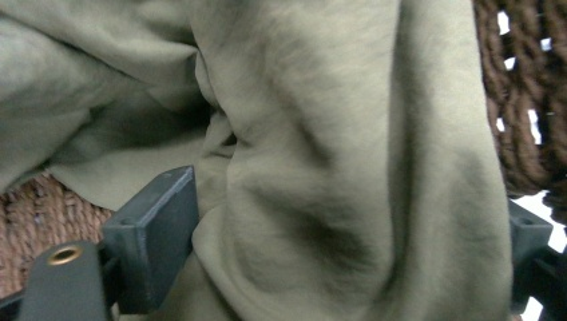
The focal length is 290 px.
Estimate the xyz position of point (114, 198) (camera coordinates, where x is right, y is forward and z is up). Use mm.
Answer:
(-76, 130, -17)

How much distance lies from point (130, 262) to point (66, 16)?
6.7cm

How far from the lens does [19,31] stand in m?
0.077

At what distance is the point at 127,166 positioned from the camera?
13.6cm

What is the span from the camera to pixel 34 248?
0.447 ft

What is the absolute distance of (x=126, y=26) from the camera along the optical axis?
8.5 cm

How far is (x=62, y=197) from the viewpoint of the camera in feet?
0.458

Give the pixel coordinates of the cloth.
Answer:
[321, 134]

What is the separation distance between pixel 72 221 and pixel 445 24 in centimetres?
16.5

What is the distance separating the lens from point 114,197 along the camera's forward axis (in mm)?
130

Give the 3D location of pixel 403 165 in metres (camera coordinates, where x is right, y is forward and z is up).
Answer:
(0.026, 0.062, -0.001)

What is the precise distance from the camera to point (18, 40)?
0.248 feet

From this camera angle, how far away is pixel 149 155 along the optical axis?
0.136 meters

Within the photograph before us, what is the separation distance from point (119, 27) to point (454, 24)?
87 millimetres
